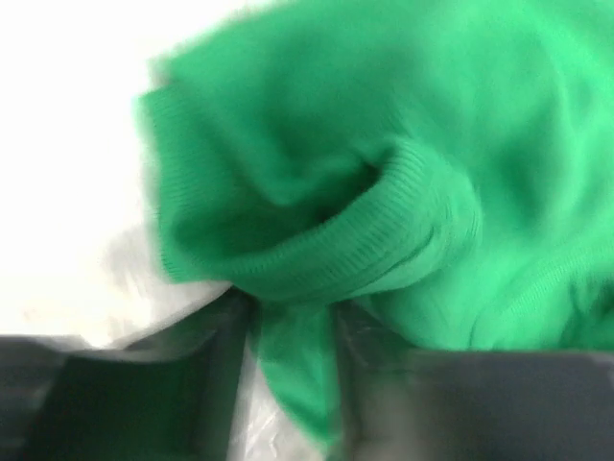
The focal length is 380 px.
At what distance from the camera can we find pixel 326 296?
0.117 metres

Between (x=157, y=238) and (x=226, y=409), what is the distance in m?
0.062

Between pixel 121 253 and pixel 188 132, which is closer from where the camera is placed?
pixel 188 132

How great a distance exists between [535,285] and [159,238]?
0.165 metres

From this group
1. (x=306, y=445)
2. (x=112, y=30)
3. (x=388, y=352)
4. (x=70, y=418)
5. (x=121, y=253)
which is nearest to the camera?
(x=70, y=418)

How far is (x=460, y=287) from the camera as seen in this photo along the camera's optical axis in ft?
0.500

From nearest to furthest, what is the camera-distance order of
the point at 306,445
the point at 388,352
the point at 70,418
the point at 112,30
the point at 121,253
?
1. the point at 70,418
2. the point at 388,352
3. the point at 112,30
4. the point at 121,253
5. the point at 306,445

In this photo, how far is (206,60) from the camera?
0.106 meters

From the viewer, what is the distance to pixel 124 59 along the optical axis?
10.8cm

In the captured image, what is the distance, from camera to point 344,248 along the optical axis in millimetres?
107

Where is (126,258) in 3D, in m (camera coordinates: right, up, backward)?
(-0.064, -0.009, -0.133)

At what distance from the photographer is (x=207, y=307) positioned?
0.101m

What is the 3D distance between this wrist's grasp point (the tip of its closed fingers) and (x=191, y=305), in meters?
0.041

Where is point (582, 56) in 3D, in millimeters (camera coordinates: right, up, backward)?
(97, 62, -130)

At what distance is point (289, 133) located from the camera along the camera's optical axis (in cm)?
11.4

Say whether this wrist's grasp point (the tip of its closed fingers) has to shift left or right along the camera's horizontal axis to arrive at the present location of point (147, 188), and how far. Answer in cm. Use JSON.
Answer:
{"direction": "left", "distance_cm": 4.7}

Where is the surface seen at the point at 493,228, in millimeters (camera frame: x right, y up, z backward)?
(75, 2, -149)

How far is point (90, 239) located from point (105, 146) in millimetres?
33

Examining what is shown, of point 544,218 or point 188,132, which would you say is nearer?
point 188,132

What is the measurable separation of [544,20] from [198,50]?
0.367 feet

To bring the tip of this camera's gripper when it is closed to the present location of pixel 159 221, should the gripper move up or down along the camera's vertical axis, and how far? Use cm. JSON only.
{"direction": "up", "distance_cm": 2.2}

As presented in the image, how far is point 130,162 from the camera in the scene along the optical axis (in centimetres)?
12.0

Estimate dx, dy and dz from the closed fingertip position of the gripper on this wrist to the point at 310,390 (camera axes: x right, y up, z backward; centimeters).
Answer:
(0.8, -4.9, -1.1)

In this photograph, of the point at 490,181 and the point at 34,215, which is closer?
the point at 34,215

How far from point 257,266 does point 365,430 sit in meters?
0.062

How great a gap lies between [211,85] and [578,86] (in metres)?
0.127

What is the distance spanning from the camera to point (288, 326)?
142 mm
